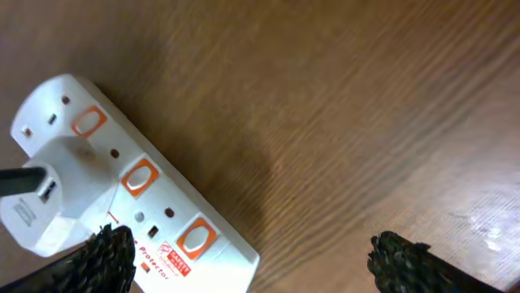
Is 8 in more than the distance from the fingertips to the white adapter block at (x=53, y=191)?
yes
